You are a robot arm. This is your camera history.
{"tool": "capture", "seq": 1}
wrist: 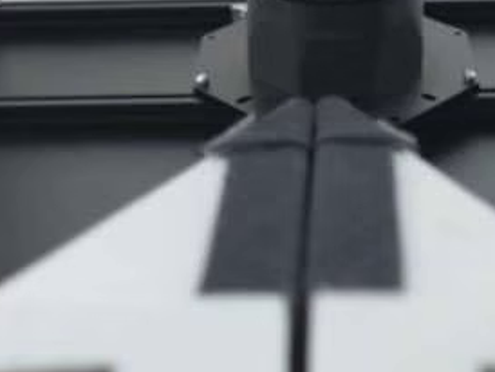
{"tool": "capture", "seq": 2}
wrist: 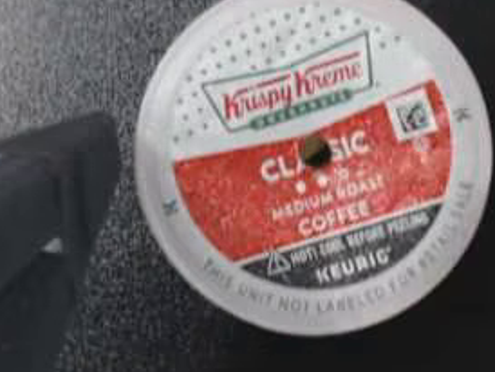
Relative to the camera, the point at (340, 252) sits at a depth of 0.158 m.
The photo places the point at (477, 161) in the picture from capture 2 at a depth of 0.156 m.
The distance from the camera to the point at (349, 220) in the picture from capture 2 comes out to 0.158 m.
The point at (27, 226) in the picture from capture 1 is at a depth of 0.719 m.
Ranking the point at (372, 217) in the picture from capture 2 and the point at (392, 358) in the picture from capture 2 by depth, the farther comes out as the point at (392, 358) in the picture from capture 2.
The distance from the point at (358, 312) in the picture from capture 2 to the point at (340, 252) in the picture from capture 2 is 0.009 m.
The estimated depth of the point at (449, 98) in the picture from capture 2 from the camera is 0.156 m.
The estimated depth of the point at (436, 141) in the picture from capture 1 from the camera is 0.774 m.
